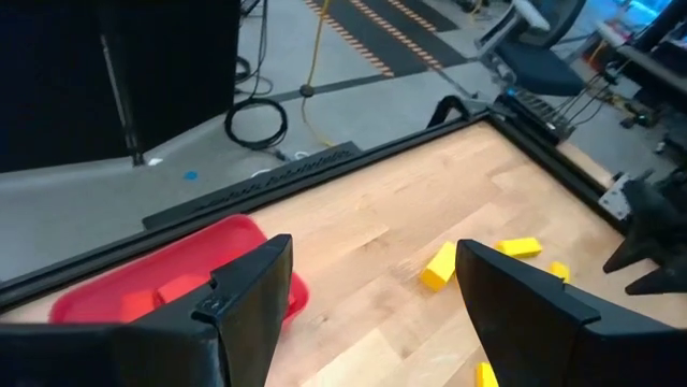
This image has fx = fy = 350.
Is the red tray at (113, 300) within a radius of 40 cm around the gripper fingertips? yep
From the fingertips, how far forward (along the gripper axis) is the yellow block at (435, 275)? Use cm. 28.9 cm
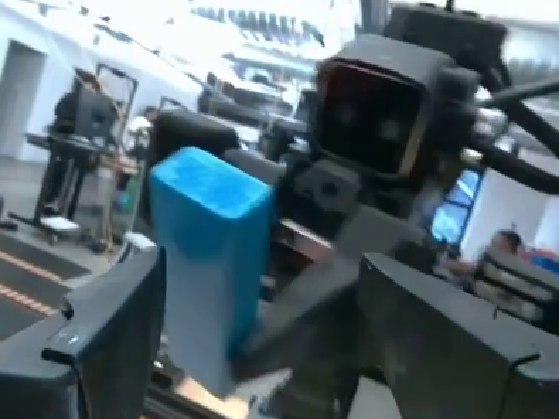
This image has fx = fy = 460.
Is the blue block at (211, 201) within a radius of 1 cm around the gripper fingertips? nope
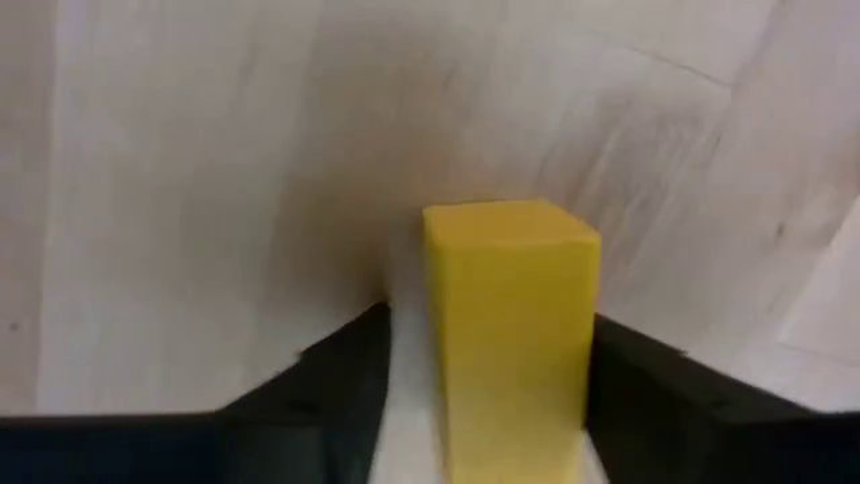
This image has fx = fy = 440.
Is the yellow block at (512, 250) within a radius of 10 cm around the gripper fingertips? yep
